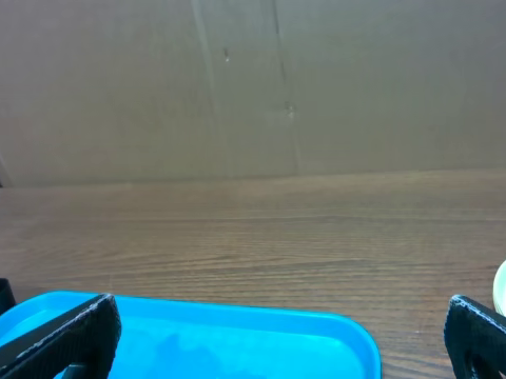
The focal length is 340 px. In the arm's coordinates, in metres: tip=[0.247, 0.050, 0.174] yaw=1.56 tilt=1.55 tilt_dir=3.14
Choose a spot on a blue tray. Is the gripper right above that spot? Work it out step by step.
Blue tray: at (189, 340)
Going straight down, the gripper lands: below the picture
Offset right in the picture ~ -0.120 m
Offset up in the picture ~ 0.161 m
Picture right, in the arm's axes = (cos(yaw), sin(yaw)) = (cos(1.56), sin(1.56)) = (0.011, 1.000)
Picture up, in the arm's axes = (-sin(yaw), cos(yaw)) = (-1.000, 0.011)
Move = offset right * picture right + offset up * picture up = -0.120 * (0.011, 1.000) + 0.161 * (-1.000, 0.011) = (-0.162, -0.118) m
New position = tip + move = (0.247, 0.050) + (-0.162, -0.118) = (0.085, -0.068) m
Distance to move = sqrt((-0.162)**2 + (-0.118)**2) = 0.200 m
Lined up (within 0.02 m)? 0.200 >= 0.02, so no
